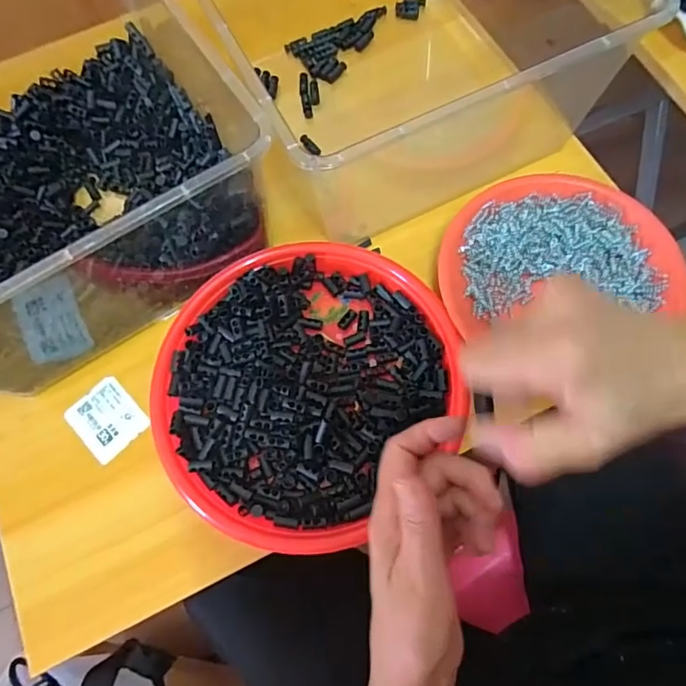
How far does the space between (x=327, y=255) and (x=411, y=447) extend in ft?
0.660

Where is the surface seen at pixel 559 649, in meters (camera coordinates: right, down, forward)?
(0.155, 0.220, 0.358)

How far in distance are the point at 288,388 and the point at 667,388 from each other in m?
0.254

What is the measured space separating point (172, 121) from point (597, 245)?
1.315 feet

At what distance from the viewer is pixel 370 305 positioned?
0.431 metres

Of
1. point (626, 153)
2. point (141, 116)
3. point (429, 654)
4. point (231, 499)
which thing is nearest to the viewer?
point (429, 654)

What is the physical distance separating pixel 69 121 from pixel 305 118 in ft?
0.731

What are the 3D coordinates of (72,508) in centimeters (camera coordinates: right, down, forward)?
(-21.2, 13.0, 39.9)

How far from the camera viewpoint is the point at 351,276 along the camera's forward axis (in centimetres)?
43.8

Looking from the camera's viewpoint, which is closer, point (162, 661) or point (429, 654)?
point (429, 654)

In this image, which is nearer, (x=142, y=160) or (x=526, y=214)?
(x=526, y=214)

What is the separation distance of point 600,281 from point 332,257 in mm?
227

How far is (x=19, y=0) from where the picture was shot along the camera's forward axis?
628mm

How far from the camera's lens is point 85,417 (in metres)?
0.420

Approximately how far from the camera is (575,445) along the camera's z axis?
219mm

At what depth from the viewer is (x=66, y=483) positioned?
0.403 m

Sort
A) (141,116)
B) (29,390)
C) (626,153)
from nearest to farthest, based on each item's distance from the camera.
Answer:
(29,390)
(141,116)
(626,153)

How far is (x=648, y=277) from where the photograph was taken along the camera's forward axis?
0.412 metres

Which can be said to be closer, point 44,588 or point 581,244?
point 44,588

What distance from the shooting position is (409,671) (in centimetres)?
24.3

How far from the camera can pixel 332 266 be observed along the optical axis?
0.435m

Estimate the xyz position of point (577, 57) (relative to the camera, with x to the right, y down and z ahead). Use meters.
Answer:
(0.153, -0.186, 0.326)

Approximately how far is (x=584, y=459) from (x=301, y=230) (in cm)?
33.1
